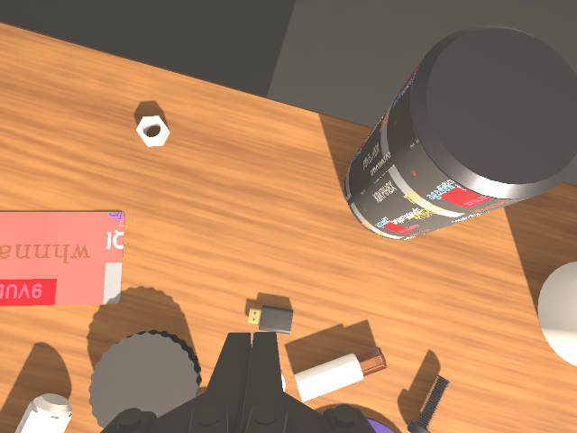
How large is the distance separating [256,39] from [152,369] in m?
1.062

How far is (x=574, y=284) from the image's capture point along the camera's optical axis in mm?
234

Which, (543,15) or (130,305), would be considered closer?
(130,305)

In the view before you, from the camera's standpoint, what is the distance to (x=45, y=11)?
1092 millimetres

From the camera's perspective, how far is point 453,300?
0.254 m

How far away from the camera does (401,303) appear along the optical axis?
0.824 ft

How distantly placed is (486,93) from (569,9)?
1.421m

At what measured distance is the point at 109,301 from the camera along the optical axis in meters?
0.238

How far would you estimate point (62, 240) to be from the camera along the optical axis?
242 millimetres

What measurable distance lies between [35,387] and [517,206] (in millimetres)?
307

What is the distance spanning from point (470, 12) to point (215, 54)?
0.733 meters

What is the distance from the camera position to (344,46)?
44.77 inches

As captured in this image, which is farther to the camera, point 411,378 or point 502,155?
point 411,378

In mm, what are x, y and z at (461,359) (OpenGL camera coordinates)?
(103, -85, -248)

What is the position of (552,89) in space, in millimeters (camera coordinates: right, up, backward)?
(93, 45, -146)

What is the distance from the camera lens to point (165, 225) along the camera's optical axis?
249 millimetres

